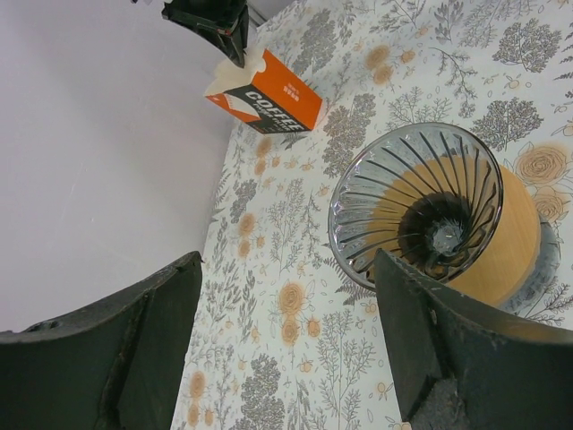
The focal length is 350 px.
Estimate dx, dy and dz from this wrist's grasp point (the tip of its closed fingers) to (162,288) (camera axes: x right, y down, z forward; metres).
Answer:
(-0.037, 0.002, -0.045)

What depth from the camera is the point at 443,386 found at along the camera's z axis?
0.271 feet

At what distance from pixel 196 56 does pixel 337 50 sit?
0.310 m

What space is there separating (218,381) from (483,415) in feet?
1.656

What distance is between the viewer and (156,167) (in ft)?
2.028

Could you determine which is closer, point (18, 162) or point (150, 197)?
point (18, 162)

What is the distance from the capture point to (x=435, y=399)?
0.287 feet

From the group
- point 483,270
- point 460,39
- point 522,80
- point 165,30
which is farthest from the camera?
point 165,30

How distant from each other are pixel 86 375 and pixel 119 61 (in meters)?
0.662

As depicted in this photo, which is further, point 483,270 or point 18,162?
point 18,162

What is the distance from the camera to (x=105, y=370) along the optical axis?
7.2cm

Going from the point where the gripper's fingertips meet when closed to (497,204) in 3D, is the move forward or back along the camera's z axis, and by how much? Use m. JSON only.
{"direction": "forward", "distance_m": 0.024}

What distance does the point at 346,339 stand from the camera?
0.389 m

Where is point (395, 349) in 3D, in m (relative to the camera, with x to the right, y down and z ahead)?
(0.036, 0.046, 0.120)

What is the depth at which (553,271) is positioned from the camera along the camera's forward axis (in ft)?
0.924

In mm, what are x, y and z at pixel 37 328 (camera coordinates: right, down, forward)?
(-55, 24, 75)

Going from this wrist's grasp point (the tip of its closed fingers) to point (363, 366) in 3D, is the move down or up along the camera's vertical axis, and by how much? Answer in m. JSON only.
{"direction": "down", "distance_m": 0.138}

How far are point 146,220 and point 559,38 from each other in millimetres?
595

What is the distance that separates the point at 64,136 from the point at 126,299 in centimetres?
53.9

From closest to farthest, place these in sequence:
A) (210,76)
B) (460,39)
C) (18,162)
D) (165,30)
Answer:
(460,39) → (18,162) → (165,30) → (210,76)

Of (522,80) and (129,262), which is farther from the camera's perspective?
(129,262)

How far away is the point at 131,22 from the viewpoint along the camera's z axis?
2.047ft

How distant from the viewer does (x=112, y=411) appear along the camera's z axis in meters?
0.076

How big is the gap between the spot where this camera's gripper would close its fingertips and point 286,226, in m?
0.372

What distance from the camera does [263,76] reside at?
1.560ft

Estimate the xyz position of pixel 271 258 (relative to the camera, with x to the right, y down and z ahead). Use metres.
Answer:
(-0.030, 0.063, 0.519)

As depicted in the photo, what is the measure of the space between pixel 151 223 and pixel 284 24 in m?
0.496
